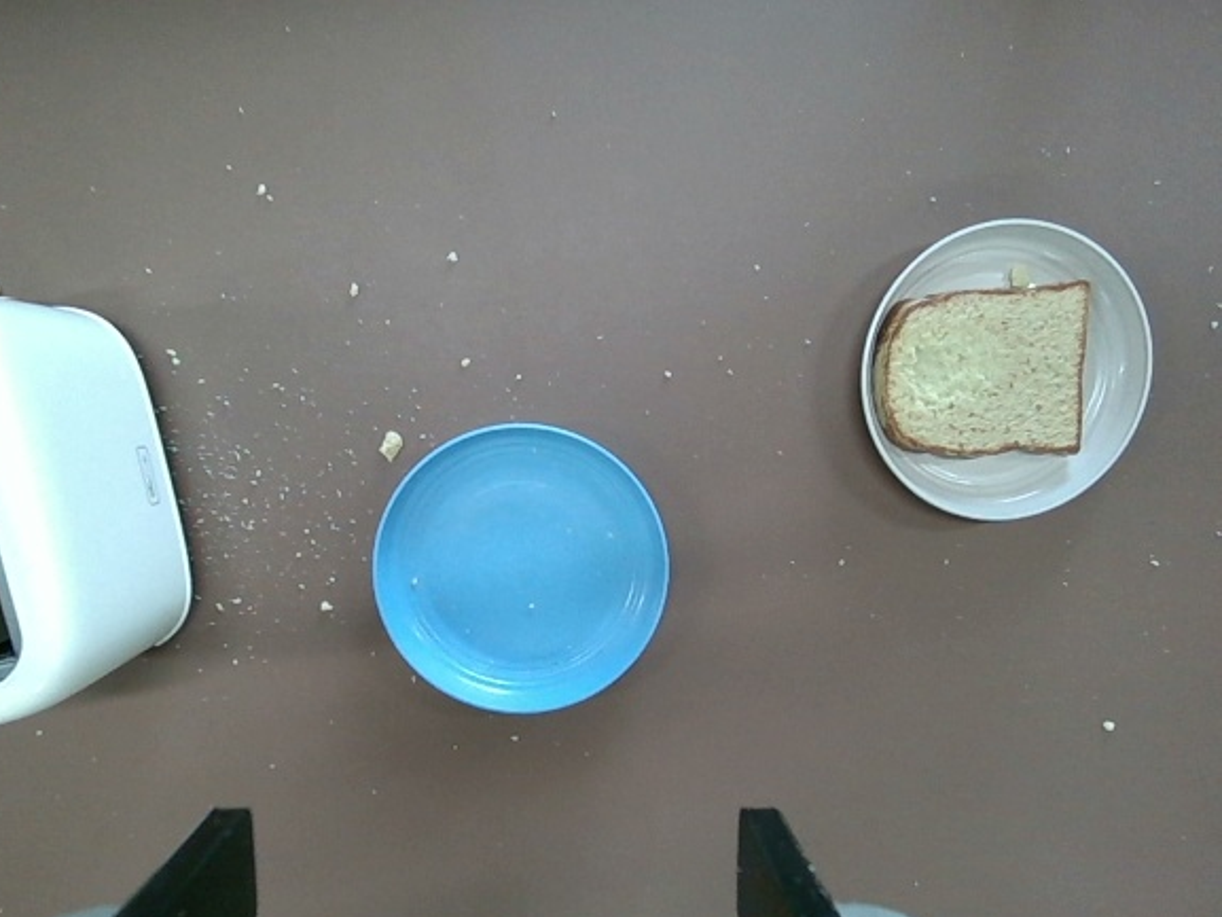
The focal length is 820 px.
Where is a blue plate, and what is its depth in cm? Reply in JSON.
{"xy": [524, 568], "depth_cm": 56.9}
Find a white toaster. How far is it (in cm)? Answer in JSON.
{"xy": [15, 447], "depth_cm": 39.8}
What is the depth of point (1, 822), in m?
0.587
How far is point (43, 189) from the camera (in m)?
0.530
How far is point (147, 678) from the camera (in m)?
0.576
